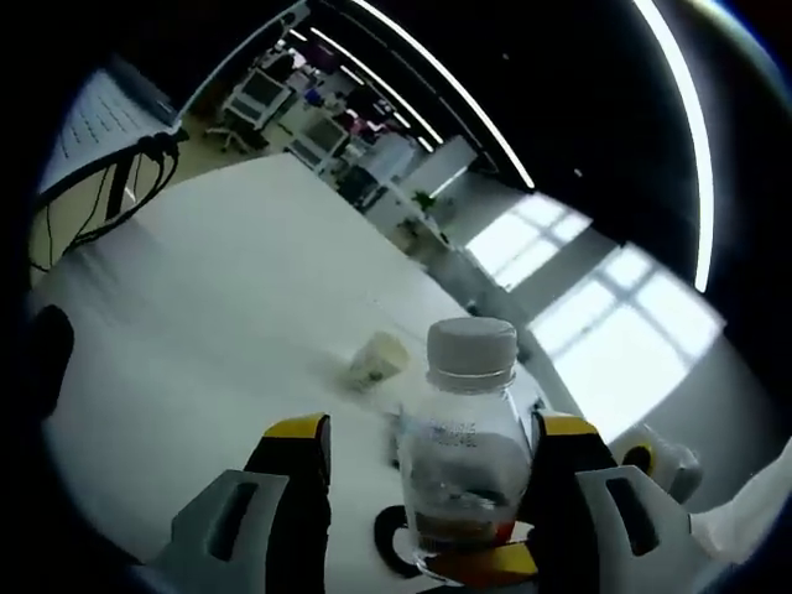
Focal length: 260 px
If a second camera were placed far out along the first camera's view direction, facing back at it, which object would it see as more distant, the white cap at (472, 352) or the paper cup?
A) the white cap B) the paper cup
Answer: A
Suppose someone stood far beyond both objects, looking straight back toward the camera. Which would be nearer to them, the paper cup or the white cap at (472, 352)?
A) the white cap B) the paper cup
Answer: B
